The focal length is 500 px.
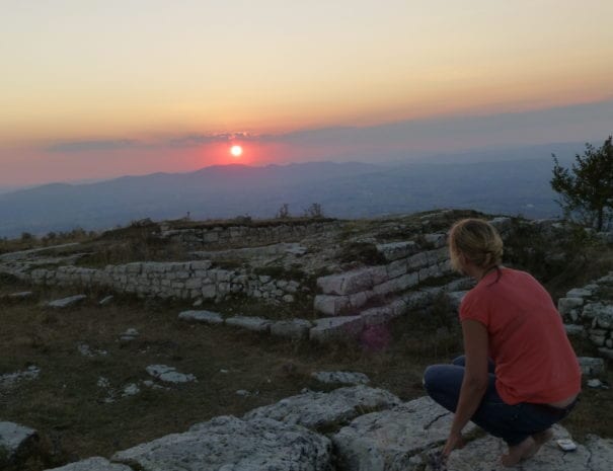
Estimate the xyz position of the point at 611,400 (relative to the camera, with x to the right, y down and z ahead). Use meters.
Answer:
(3.51, 1.90, 5.82)

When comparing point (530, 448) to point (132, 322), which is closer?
point (530, 448)

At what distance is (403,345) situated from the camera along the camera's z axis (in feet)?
28.2

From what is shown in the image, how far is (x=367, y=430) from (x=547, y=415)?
1630 mm

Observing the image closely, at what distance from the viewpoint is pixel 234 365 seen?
8242mm

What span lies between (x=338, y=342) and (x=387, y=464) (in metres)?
4.74

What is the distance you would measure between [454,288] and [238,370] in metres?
5.45

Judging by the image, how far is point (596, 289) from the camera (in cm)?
892

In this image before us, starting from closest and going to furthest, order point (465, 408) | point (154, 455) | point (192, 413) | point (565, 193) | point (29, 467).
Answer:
1. point (465, 408)
2. point (154, 455)
3. point (29, 467)
4. point (192, 413)
5. point (565, 193)

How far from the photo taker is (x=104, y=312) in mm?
11562

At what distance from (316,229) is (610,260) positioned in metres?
10.2

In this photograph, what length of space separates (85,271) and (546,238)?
42.3ft

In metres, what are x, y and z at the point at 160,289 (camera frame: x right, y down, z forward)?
(-3.45, 1.27, 11.95)

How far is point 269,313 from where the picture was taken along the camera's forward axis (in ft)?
32.6

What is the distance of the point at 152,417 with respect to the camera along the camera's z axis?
6.30 m

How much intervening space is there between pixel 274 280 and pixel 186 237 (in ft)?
23.5

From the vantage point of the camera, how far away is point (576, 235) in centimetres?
1363

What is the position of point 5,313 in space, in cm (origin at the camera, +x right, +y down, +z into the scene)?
(-698, 181, 1170)

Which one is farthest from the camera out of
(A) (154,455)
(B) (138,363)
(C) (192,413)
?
(B) (138,363)

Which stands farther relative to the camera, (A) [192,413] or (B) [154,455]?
(A) [192,413]

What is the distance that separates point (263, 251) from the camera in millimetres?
14125

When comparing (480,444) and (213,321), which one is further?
(213,321)

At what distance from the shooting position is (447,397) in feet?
12.2
